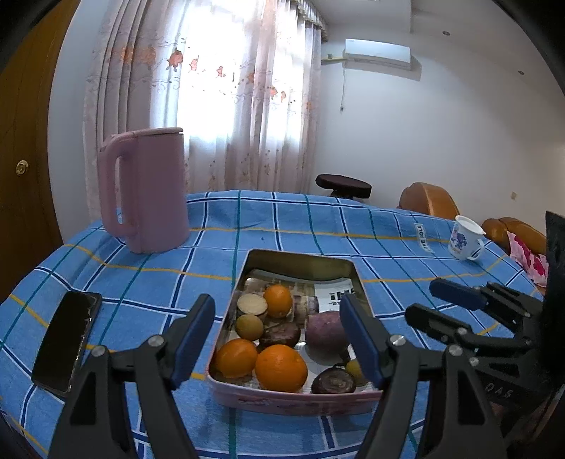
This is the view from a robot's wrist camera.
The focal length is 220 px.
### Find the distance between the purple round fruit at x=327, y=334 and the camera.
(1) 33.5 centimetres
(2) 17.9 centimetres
2

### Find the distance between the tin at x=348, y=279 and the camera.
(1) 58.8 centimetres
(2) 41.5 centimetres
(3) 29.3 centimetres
3

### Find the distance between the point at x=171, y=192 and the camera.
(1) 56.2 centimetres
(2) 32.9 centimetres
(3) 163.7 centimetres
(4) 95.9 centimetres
2

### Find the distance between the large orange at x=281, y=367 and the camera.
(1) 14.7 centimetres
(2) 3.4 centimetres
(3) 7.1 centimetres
1

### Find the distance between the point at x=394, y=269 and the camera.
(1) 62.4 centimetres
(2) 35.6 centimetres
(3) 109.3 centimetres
2

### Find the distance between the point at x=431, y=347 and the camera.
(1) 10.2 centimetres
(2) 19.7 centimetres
2

